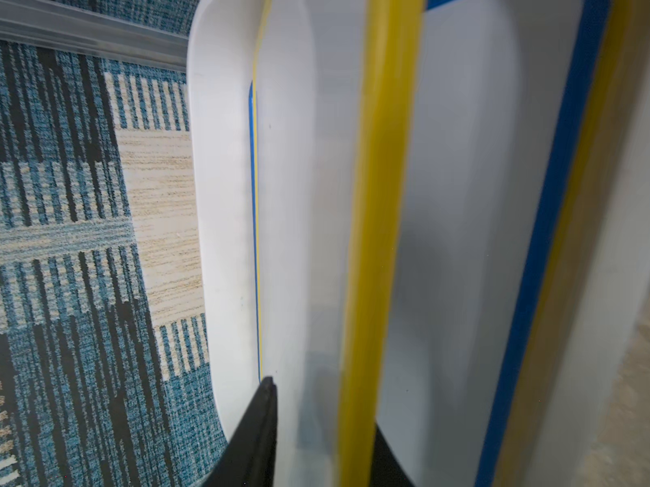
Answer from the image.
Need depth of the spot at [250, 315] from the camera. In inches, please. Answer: about 10.5 in
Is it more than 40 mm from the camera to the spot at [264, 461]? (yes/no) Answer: yes
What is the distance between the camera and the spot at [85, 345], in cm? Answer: about 31.2 cm
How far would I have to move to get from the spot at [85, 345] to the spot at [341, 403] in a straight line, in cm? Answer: about 38.6 cm
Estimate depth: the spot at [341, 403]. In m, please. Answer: about 0.073 m
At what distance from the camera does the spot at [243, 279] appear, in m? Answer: about 0.259 m
